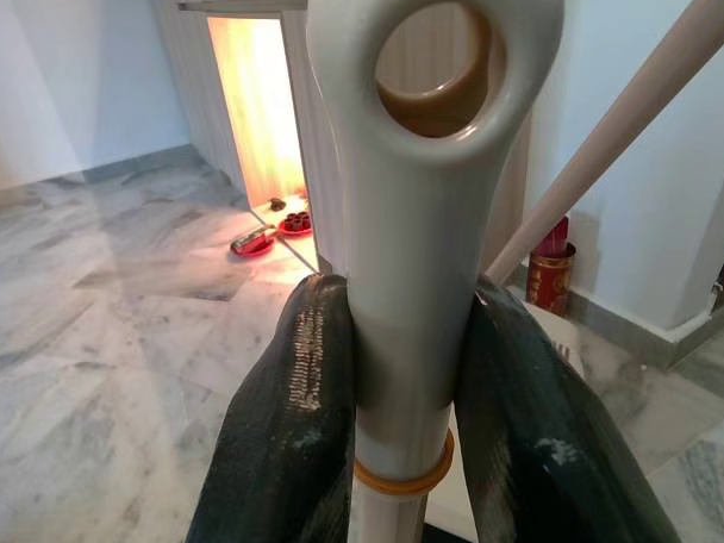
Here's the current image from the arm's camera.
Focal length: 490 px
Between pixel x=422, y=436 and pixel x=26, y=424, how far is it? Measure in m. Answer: 1.256 m
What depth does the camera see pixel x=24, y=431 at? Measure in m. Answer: 1.045 m
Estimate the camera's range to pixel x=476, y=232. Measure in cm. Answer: 6.9 cm
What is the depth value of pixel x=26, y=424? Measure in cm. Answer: 106.0 cm
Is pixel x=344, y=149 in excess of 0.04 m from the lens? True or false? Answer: true
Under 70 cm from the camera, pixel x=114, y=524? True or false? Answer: false
